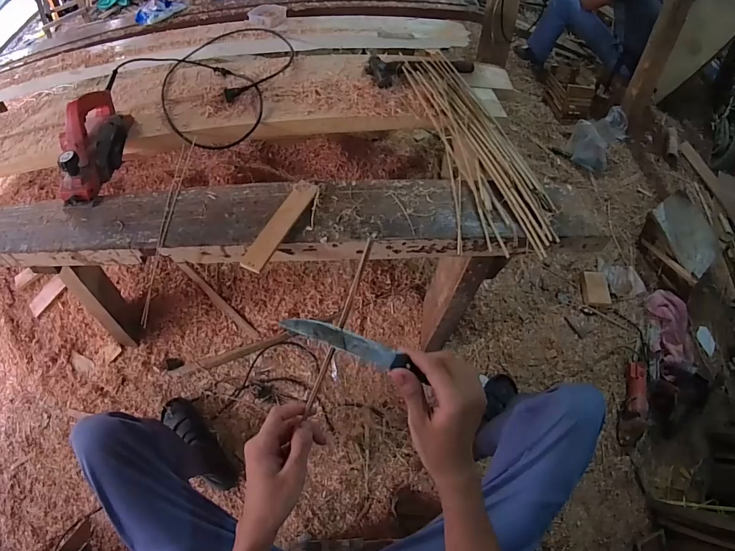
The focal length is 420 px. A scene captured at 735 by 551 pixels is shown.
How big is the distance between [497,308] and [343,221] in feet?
2.32

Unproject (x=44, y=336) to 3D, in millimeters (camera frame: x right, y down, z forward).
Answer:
(-995, 211, 1007)

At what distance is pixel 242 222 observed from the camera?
2.090 feet

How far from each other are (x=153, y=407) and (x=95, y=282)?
1.259ft

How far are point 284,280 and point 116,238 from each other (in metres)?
0.53

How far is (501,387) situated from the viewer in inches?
40.99

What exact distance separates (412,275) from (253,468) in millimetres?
827

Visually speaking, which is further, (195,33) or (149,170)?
(149,170)

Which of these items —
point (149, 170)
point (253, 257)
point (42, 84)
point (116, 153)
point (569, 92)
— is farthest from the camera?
point (569, 92)

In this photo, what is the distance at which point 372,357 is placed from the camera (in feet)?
1.30

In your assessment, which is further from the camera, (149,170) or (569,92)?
(569,92)

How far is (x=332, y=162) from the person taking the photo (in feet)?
4.24

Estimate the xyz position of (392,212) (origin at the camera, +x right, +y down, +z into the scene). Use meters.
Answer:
(0.041, -0.102, 0.673)

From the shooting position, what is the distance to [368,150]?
1.37m

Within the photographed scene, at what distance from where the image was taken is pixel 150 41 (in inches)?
37.19

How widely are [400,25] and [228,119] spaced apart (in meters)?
0.59

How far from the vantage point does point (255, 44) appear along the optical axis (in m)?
0.96

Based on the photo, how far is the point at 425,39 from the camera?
1007 millimetres

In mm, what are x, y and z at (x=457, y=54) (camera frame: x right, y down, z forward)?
(528, -1174, 1999)

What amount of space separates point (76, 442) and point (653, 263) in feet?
5.89

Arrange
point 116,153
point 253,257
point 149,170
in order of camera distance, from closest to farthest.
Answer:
point 253,257 < point 116,153 < point 149,170

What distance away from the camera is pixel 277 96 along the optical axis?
2.706 ft

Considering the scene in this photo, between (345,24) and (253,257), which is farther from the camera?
(345,24)
